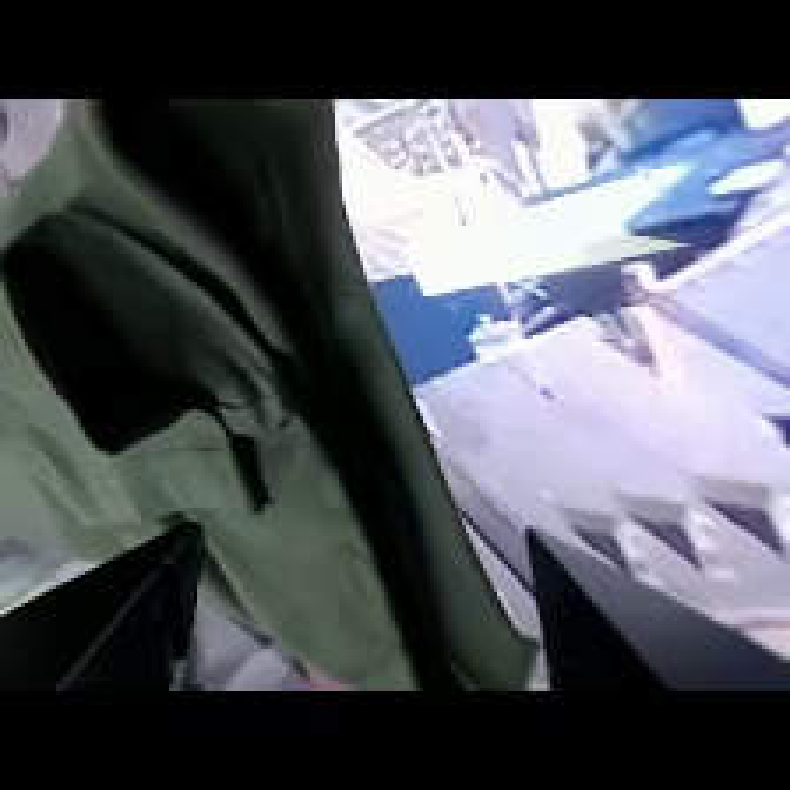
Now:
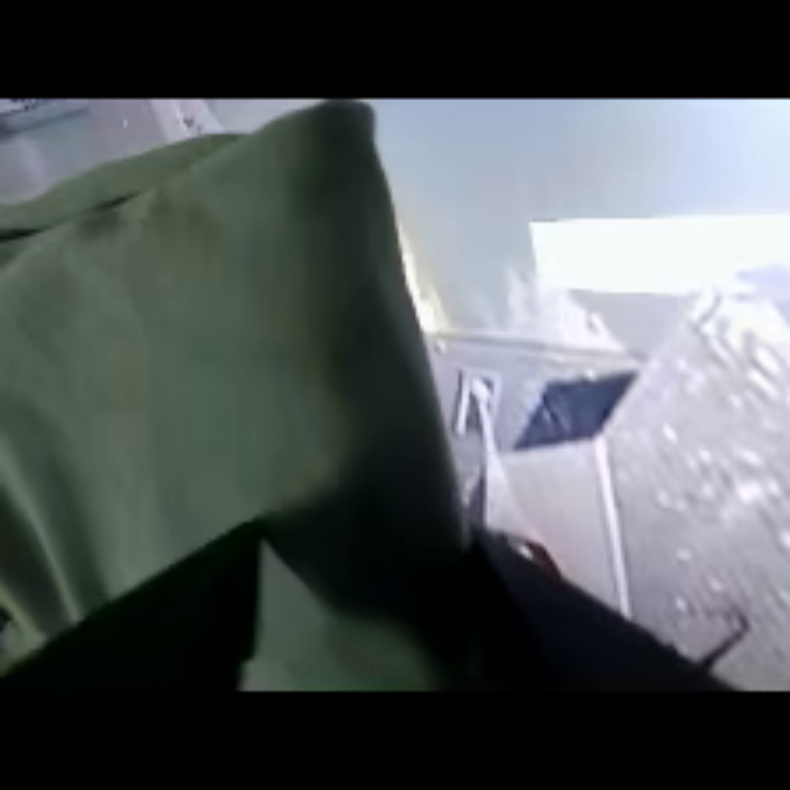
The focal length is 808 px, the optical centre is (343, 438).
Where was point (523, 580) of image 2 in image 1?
on the gripper
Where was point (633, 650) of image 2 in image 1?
on the gripper
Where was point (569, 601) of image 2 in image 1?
on the gripper
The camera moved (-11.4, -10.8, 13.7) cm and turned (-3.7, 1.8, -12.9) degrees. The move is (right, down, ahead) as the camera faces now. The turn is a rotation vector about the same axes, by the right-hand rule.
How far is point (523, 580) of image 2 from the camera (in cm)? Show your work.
Match in image 1: it moves with the camera, so can't triangulate
Depth by eye ≈ 12.7 cm
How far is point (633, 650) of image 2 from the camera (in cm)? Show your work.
Match in image 1: it moves with the camera, so can't triangulate
Depth by eye ≈ 10.2 cm
